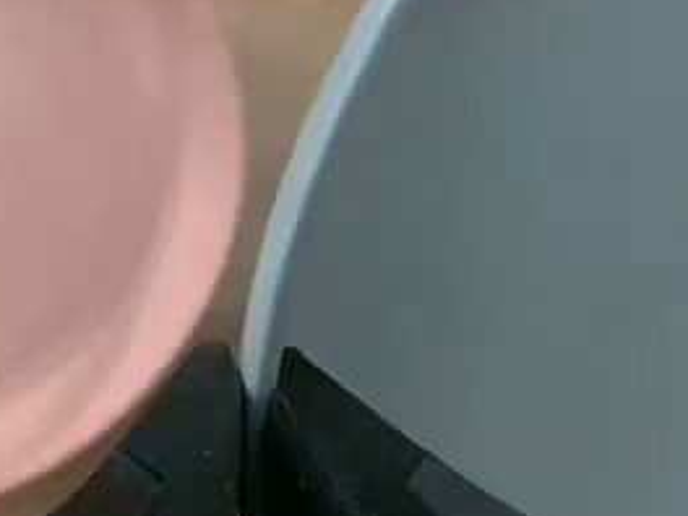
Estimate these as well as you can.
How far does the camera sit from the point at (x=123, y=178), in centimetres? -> ~25.6 centimetres.
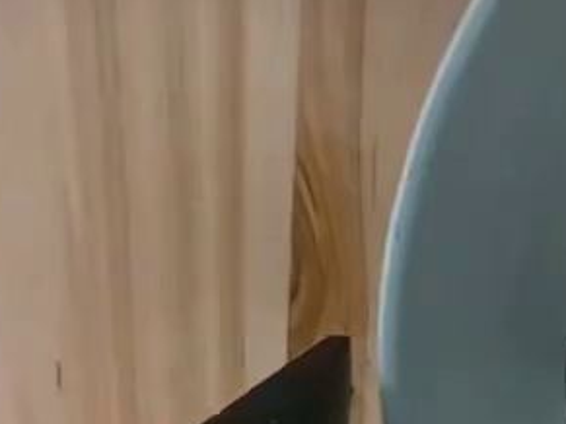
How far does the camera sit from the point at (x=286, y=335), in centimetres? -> ~12.5 centimetres.
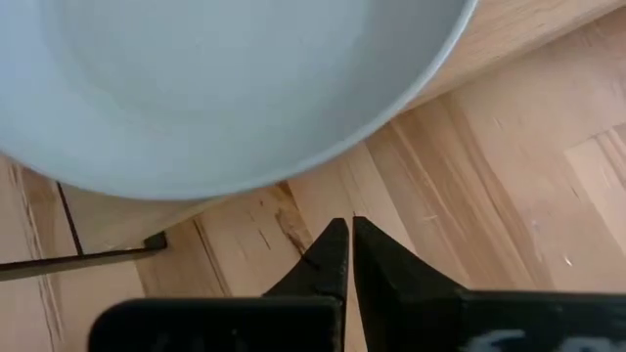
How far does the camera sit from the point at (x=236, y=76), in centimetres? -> ~11.6 centimetres.
